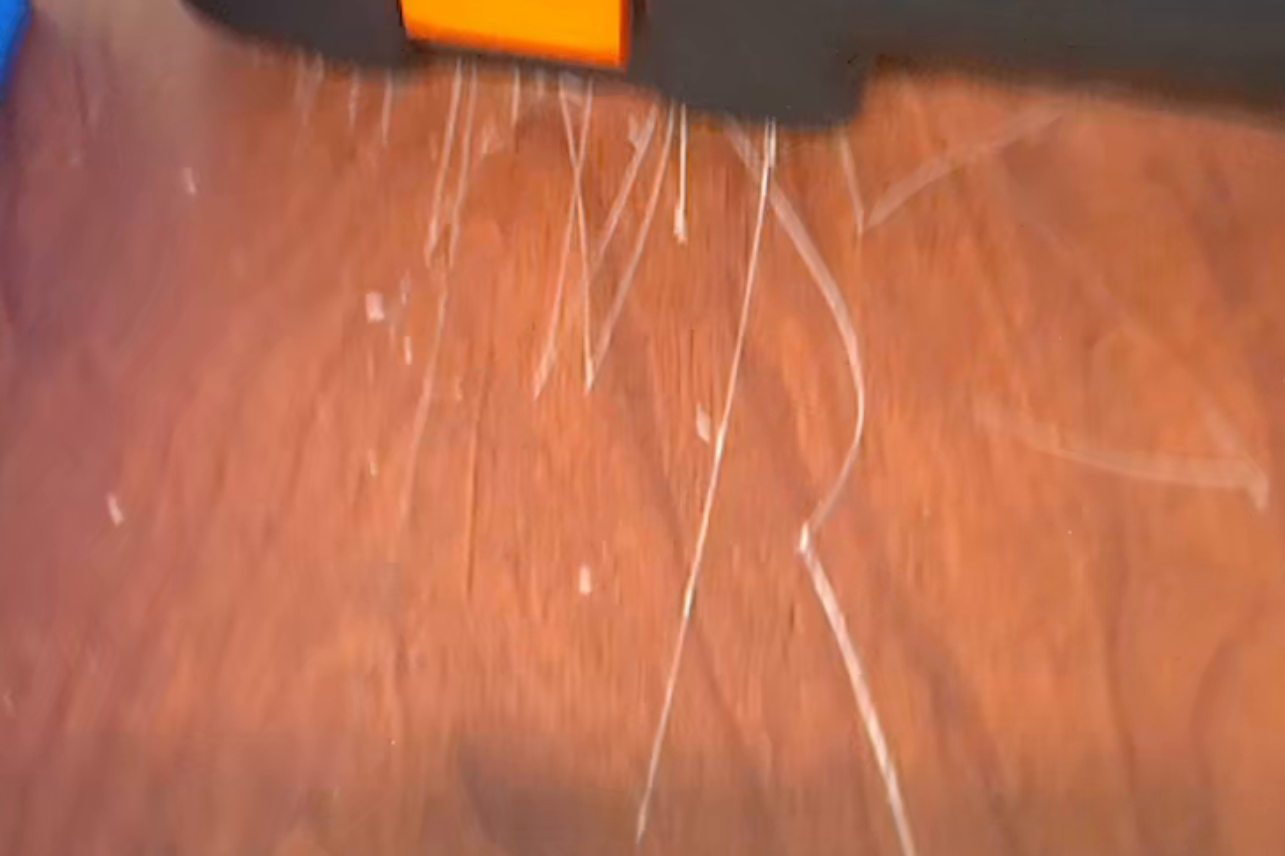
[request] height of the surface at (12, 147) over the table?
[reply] 0.0 cm
